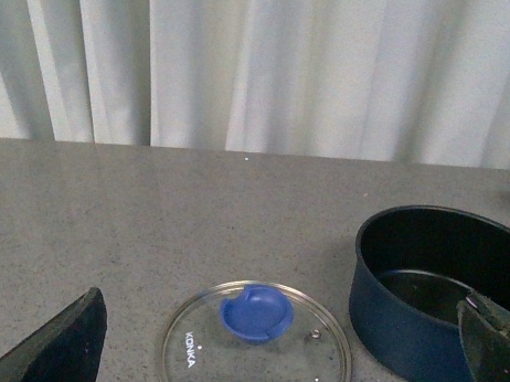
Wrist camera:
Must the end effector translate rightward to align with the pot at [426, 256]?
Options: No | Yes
Yes
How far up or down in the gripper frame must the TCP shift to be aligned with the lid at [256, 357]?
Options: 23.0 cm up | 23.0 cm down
23.0 cm down
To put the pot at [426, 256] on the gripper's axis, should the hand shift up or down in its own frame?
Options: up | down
down
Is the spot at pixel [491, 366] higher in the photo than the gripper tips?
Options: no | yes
no
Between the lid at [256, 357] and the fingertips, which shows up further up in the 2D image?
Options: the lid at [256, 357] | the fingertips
the fingertips
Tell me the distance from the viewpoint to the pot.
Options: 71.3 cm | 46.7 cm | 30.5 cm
46.7 cm
